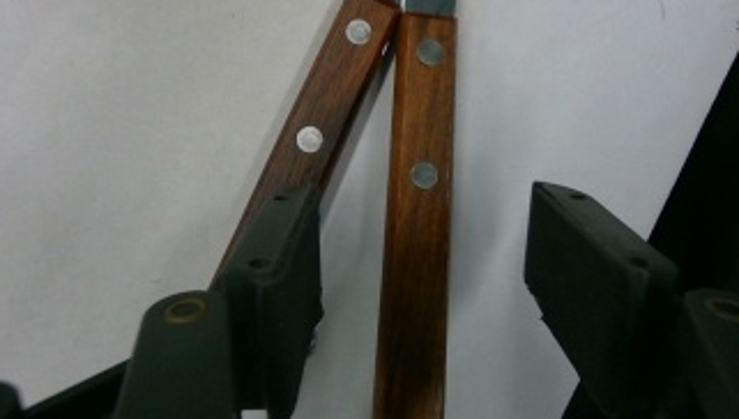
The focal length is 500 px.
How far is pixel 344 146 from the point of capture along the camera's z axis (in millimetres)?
116

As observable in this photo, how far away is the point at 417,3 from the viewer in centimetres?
11.5

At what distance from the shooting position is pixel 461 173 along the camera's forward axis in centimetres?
12.2

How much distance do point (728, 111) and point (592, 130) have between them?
37 millimetres

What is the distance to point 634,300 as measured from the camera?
6.8 centimetres

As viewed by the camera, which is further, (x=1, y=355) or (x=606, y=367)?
(x=1, y=355)

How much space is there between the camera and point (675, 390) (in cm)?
6.5

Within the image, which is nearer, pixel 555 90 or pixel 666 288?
pixel 666 288

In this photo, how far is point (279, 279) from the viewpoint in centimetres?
6.9

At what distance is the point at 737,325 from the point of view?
61mm

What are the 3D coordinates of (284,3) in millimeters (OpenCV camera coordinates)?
(-21, -51, 121)

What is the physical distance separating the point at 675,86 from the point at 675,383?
0.087 meters

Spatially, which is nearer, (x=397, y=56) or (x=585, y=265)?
(x=585, y=265)

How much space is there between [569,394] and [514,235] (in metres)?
0.041

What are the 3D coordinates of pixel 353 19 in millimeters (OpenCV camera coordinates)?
(-4, -43, 112)

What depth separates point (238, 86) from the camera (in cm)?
12.1

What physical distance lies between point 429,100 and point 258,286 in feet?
0.216

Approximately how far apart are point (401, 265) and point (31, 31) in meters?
0.105

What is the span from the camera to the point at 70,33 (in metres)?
0.120

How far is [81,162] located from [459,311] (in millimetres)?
98

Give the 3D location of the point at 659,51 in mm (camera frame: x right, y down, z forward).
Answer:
(74, -40, 122)
